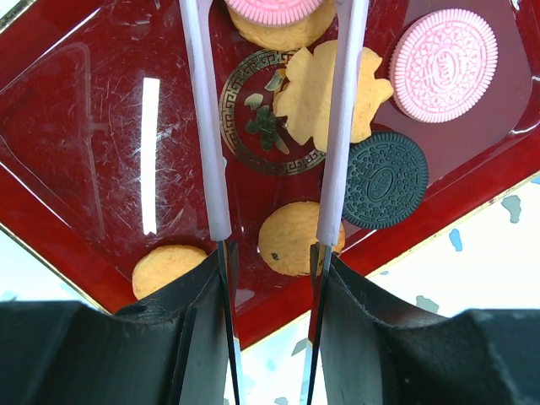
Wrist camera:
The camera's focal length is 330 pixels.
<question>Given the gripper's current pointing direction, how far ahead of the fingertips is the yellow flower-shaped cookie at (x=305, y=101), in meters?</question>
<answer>Something like 0.034 meters.</answer>
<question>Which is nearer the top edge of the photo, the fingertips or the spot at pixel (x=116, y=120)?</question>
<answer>The spot at pixel (x=116, y=120) is nearer the top of the photo than the fingertips.</answer>
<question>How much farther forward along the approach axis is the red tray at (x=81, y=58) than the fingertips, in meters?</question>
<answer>About 0.046 meters along the axis.</answer>
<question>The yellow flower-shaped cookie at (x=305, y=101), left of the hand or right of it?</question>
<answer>Hmm, right.</answer>
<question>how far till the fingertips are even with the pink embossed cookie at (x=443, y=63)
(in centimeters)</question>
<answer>Estimated 5.1 centimeters.</answer>
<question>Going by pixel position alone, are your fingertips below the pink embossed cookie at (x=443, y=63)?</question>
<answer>Yes.</answer>
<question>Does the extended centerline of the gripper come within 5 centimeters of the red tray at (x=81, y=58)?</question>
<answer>No.</answer>
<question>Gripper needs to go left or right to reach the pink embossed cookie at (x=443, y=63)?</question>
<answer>Right, judging by the image.</answer>
